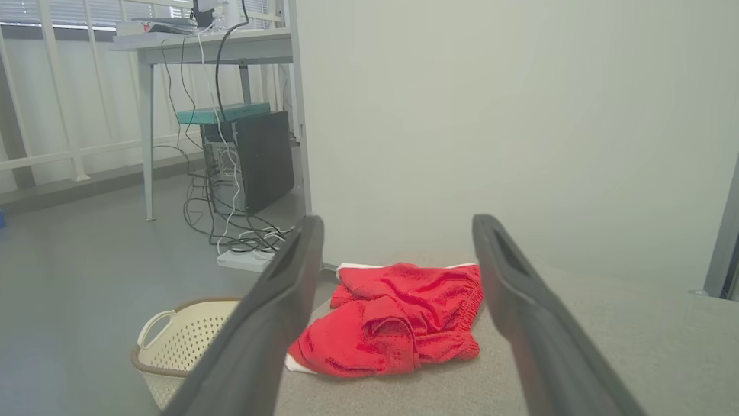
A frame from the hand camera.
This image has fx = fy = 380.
(1) Find the distance between the point at [104, 176] and the camera. Roughly is fine.
Solution: around 2.3 metres
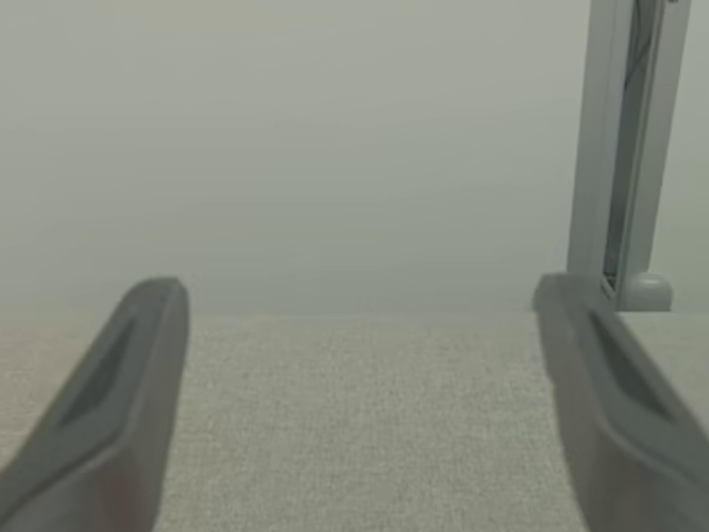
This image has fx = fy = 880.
(2) Find the distance between the point at [42, 144] and the camera. Roughly is fine.
Solution: around 0.7 metres
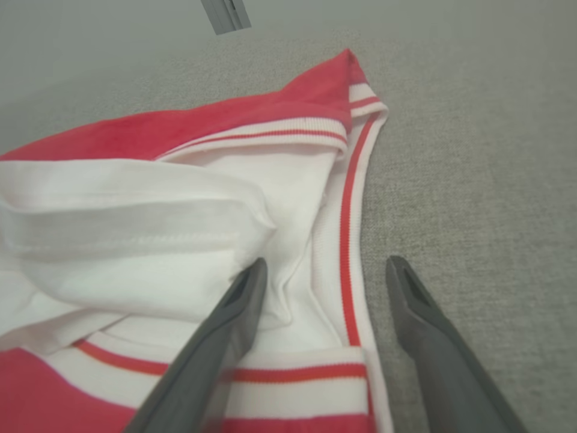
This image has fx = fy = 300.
(3) Find the distance between the point at [424, 181] and the camera. Roughly is fine.
Solution: around 0.1 metres
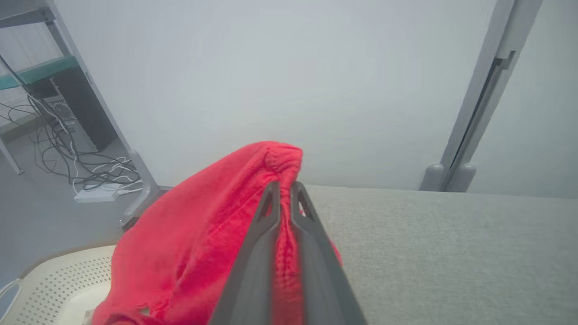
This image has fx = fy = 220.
(4) Find the distance between the point at [342, 53] and the camera. Roughly is fine.
Solution: around 0.5 metres
